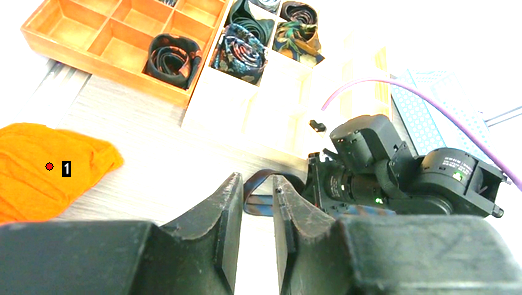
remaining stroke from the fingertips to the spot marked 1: 0.116 meters.
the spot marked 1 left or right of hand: Left.
